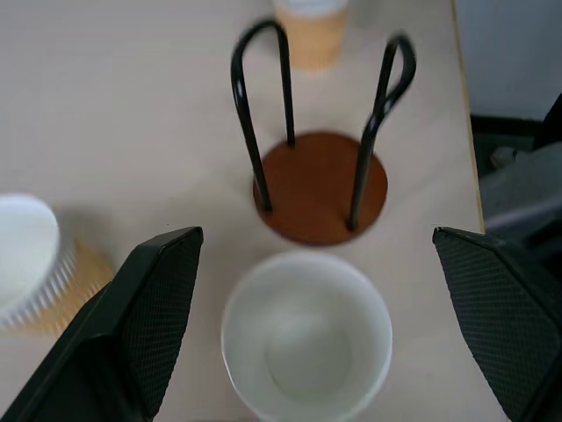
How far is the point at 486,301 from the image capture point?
0.077 metres

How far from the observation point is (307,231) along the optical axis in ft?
0.823

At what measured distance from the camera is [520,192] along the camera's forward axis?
35.1 centimetres

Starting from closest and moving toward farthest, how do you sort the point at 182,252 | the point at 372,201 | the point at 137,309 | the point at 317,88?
the point at 137,309 < the point at 182,252 < the point at 372,201 < the point at 317,88

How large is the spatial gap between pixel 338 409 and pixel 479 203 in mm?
198

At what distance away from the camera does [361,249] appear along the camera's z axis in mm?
250

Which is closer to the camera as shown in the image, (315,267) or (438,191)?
(315,267)

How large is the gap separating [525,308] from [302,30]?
0.963 feet

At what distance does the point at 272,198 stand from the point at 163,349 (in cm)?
19.8

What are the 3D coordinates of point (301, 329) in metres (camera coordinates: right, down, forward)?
(0.013, 0.075, 0.222)

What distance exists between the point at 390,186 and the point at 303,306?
121 millimetres

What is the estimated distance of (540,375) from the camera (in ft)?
0.202

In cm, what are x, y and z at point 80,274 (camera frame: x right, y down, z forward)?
(-11.3, 3.5, 19.4)

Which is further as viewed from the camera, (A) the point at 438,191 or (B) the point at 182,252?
(A) the point at 438,191

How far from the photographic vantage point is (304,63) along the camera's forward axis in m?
0.327

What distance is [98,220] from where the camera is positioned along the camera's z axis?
0.908 ft

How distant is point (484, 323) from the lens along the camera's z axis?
0.078 meters

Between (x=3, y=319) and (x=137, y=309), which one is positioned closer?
(x=137, y=309)

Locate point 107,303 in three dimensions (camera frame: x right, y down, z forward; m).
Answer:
(-0.031, 0.017, 0.062)

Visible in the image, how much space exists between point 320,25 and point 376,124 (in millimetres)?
181

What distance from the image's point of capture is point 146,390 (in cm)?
6.6

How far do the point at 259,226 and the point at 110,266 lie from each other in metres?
0.113

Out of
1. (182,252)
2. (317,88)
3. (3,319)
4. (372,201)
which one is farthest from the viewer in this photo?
(317,88)
